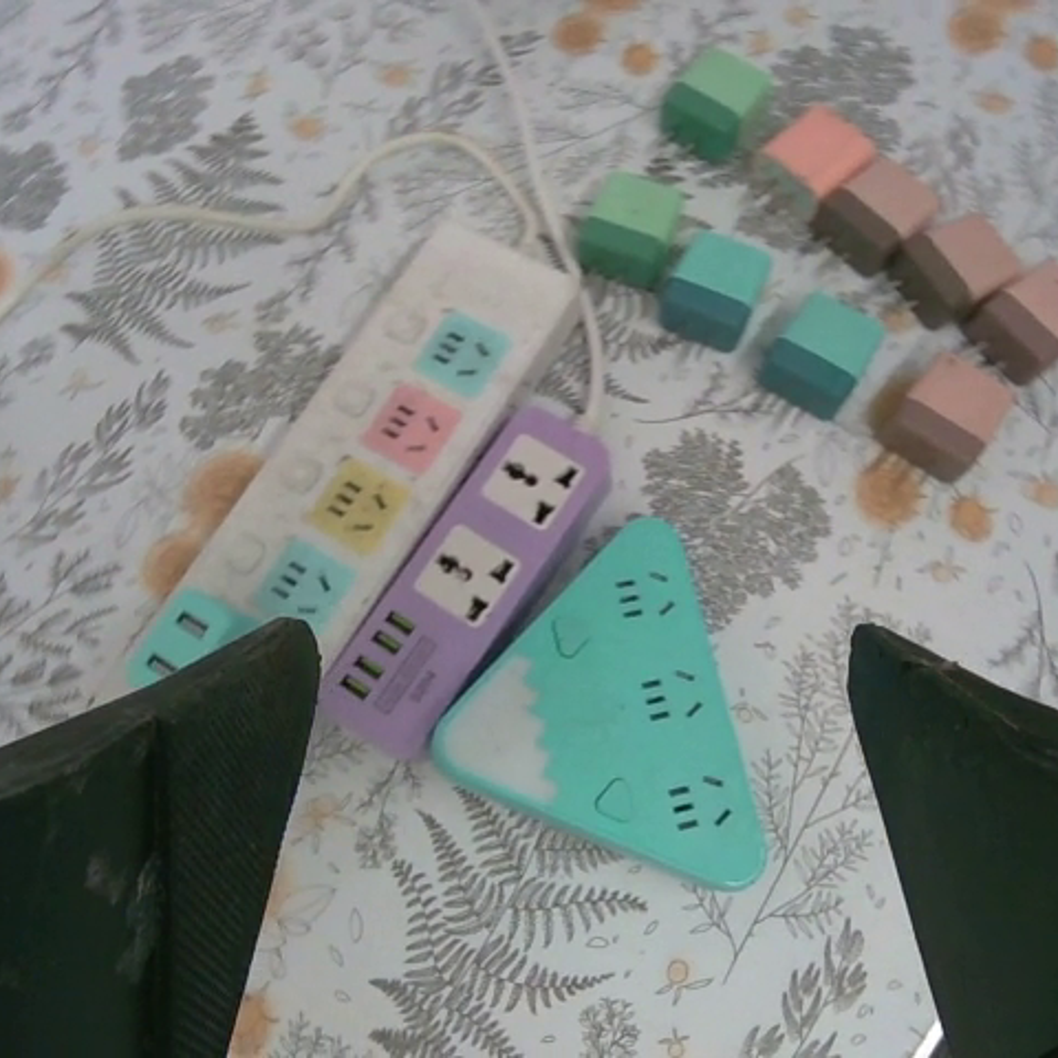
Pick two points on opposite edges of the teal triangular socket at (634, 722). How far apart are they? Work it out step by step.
True size ~ 12.3 cm
Opposite edges: (531, 624), (763, 846)
Size in pixels = sqrt((763 - 531)**2 + (846 - 624)**2) = 321 px
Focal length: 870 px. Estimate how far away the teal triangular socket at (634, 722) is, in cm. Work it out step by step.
Distance = focal length * true size / size in pixels = 870 * 12.3 / 321 = 33.3 cm
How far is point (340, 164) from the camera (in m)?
0.464
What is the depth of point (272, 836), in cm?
12.9
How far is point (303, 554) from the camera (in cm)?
36.8
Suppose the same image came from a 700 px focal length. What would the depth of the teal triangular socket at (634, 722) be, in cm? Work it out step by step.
Distance = focal length * true size / size in pixels = 700 * 12.3 / 321 = 26.8 cm
